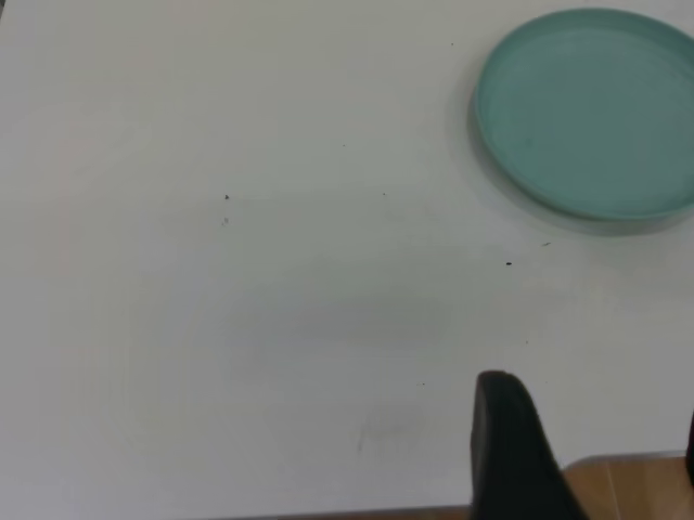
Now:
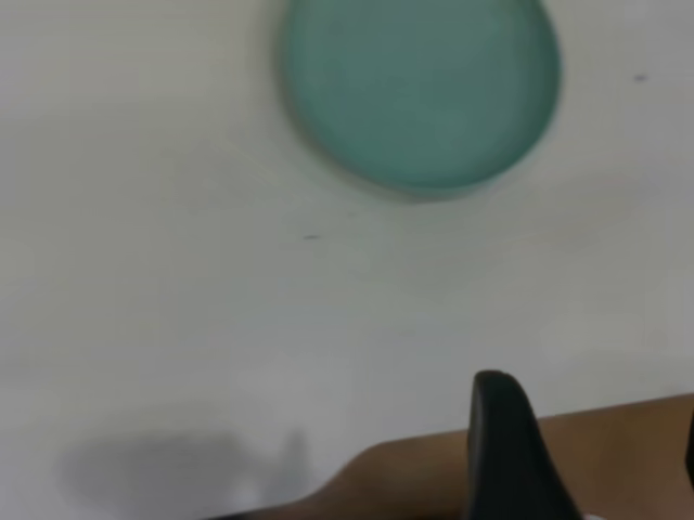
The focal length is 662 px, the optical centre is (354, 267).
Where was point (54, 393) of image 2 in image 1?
[293, 387]
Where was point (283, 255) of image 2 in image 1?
[487, 280]
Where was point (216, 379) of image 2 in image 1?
[429, 384]
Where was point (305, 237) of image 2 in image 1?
[507, 265]
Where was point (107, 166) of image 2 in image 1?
[340, 210]
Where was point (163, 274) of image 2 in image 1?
[382, 294]
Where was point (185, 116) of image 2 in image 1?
[402, 171]
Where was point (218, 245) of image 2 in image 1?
[429, 271]
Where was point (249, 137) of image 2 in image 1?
[455, 185]
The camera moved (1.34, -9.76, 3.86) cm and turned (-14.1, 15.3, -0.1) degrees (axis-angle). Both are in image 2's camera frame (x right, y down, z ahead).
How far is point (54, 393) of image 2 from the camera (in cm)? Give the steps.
Match in image 1: (293, 387)
Lens distortion: small
Corrected for the turn = (293, 387) rotated by (14.1, -15.3, 0.1) degrees = (107, 224)
Parallax in y = 224 − 393 = -169 px
Pixels from centre = 224 − 267 = -43 px
Depth = (focal length × move down − pixels from centre × move ahead) / parallax = (662 × (-9.76) − (-43) × 3.86) / (-169) = (-6461.12 − (-165.98)) / (-169) = -6295.14 / (-169) = 37.2 cm
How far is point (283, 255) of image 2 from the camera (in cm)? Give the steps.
Match in image 1: (487, 280)
Lens distortion: small
Corrected for the turn = (487, 280) rotated by (14.1, -15.3, 0.1) degrees = (309, 115)
Parallax in y = 115 − 255 = -140 px
Pixels from centre = 115 − 267 = -152 px
Depth = (focal length × move down − pixels from centre × move ahead) / parallax = (662 × (-9.76) − (-152) × 3.86) / (-140) = (-6461.12 − (-586.72)) / (-140) = -5874.4 / (-140) = 42.0 cm
